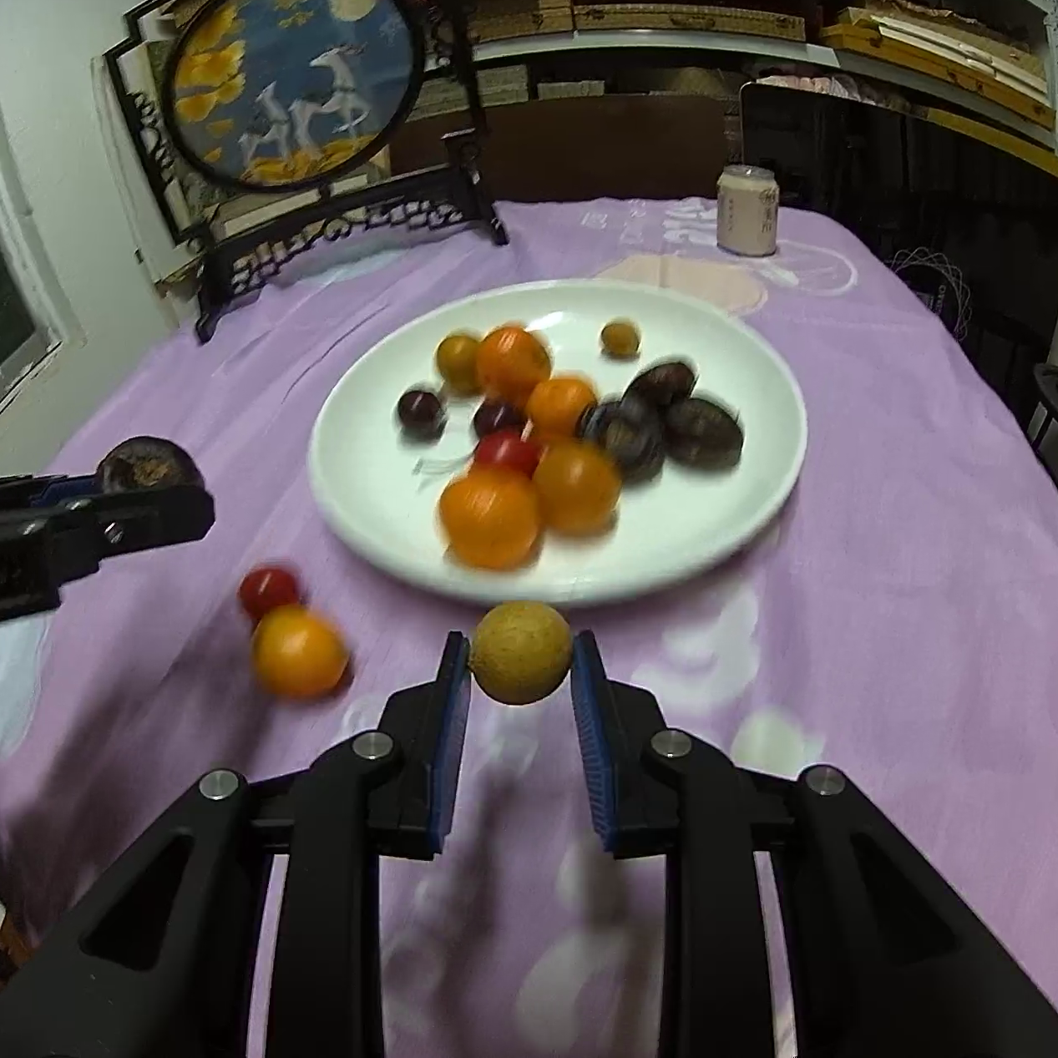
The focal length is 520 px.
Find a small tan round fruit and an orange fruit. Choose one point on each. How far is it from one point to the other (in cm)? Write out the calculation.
Small tan round fruit: at (522, 651), depth ≈ 10.9 cm
Orange fruit: at (298, 651), depth ≈ 17.6 cm
Difference across the image ≈ 8.7 cm
Depth difference = 17.6 - 10.9 = 6.7 cm
Total distance = sqrt(difference across the image^2 + depth difference^2) = sqrt(8.7^2 + 6.7^2) = 11.0 cm
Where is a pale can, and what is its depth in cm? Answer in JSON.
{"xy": [749, 209], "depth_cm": 39.9}
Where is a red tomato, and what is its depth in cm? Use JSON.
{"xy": [269, 589], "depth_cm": 20.3}
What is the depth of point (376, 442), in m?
0.278
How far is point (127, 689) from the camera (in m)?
0.196
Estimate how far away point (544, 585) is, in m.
0.172
